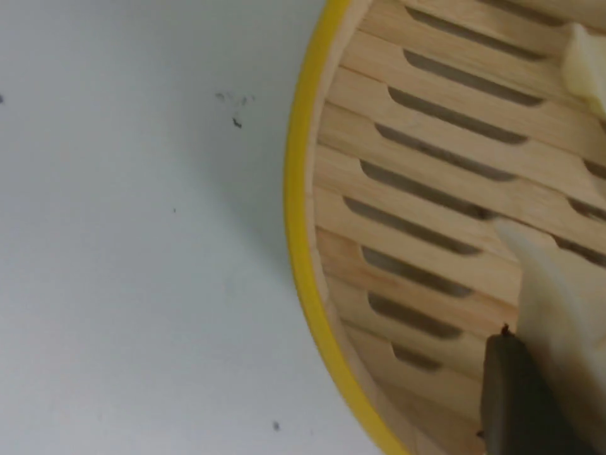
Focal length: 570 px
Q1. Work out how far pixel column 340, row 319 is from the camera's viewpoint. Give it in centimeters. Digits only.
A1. 20.4

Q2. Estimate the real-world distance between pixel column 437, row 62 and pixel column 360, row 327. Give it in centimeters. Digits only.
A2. 9.8

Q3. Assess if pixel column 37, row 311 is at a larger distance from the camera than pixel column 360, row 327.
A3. Yes.

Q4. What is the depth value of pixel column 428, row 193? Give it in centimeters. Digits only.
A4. 20.2

